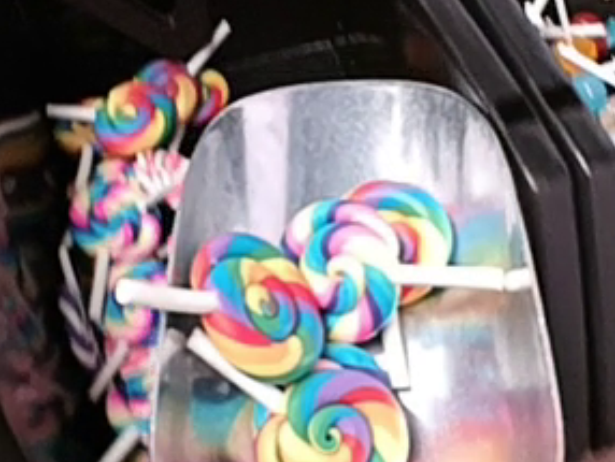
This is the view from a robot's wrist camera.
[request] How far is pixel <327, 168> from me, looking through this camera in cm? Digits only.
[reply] 14.6
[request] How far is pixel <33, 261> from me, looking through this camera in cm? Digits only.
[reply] 17.0
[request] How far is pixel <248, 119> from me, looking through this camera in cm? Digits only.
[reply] 14.2
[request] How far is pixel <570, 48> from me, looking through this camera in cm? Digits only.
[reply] 22.8
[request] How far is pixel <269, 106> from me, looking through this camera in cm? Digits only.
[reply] 14.3
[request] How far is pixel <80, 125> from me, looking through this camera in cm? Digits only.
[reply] 21.8
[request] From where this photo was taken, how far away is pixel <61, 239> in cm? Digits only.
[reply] 19.9
